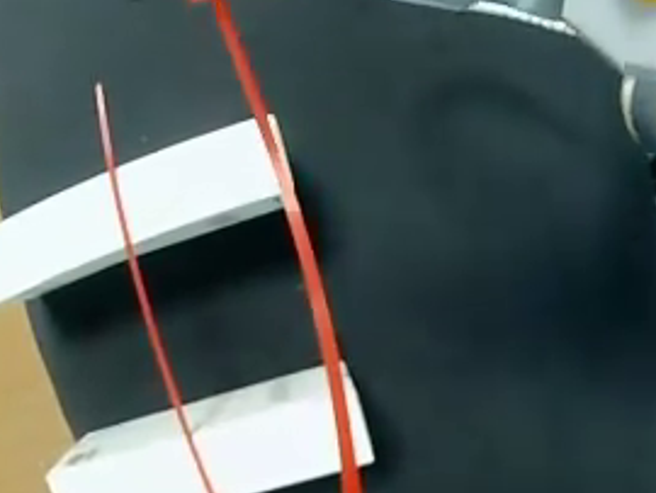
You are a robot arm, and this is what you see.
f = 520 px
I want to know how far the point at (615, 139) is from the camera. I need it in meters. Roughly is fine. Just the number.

0.51

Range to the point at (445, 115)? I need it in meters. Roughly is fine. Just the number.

0.50

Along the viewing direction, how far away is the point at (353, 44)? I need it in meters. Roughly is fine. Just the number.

0.49

